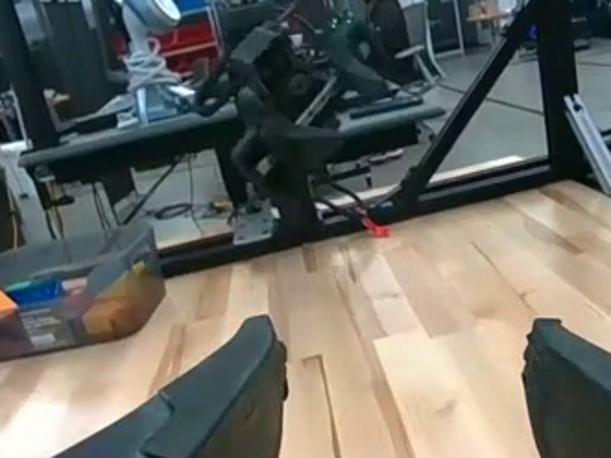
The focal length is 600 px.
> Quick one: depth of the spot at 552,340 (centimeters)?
9.1
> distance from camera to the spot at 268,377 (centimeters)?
8.8
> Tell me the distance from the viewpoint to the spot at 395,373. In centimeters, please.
43.8
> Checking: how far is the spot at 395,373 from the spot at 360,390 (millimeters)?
29
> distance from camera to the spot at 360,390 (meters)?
0.432
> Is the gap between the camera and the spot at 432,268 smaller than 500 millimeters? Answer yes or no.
no
